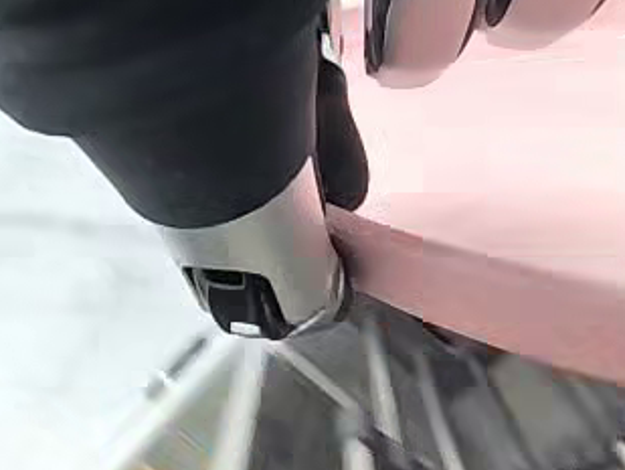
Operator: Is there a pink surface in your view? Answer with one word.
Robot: Yes
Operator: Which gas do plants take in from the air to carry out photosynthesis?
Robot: Plants take in carbon dioxide for photosynthesis.
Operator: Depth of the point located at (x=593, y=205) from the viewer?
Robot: Around 16.4 centimetres.
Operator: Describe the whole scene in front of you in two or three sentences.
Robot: A black and silver robotic part, rounded in shape, fills the upper left of the view beside a smooth pink surface with a thick edge. Below and behind them is a blurry area with pale bars or legs, and the left side is a bright whitish area.
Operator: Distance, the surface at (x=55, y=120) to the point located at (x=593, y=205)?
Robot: About 13.9 centimetres.
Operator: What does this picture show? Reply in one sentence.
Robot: It shows a close view of a black and silver mechanical part next to the edge of a pink surface, with blurry pale bars below.
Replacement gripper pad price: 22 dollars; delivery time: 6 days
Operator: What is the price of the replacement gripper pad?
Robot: The replacement gripper pad costs 22 dollars.
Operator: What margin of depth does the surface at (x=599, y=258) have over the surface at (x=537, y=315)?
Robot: 5.2 centimetres, approximately.
